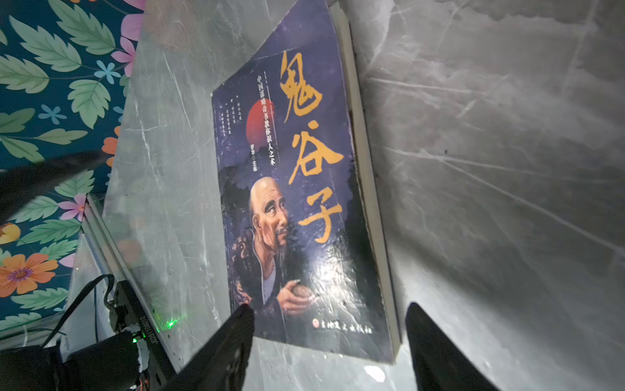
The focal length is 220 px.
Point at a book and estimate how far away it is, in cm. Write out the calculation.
Pixel: (307, 262)
Endpoints: (269, 36), (319, 350)
Size in pixels = √((319 − 269)² + (350 − 36)²) = 318 px
Physical size ≈ 21.3 cm
Depth = focal length × physical size ÷ size in pixels = 220 × 21.3 ÷ 318 = 14.7 cm
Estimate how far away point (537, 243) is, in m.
0.11
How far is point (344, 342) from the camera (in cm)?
13.3
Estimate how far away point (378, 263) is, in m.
0.13
